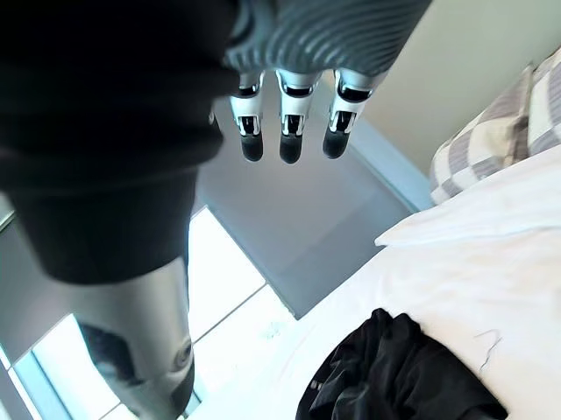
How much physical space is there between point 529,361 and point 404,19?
26.7cm

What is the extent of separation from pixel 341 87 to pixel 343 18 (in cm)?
7.0

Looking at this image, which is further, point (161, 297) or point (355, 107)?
point (355, 107)

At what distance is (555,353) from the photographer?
0.191m

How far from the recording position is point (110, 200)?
0.050 meters

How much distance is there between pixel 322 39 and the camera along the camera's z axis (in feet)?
0.223

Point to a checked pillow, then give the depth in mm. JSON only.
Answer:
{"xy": [491, 139], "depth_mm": 616}

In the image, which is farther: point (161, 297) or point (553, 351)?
point (553, 351)

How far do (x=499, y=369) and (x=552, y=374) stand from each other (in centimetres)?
4.0

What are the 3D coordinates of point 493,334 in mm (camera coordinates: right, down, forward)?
(208, 109, 250)

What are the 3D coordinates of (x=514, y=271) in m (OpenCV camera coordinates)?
(0.275, 0.059, 0.299)

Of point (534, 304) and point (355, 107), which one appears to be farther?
point (534, 304)

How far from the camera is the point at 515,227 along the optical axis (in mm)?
365

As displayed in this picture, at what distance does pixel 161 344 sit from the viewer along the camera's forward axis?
0.212ft

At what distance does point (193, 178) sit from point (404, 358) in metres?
0.332

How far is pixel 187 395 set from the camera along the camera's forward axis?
0.076 m

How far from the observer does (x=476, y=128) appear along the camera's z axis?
2.207 feet

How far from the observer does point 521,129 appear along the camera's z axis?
0.539 m
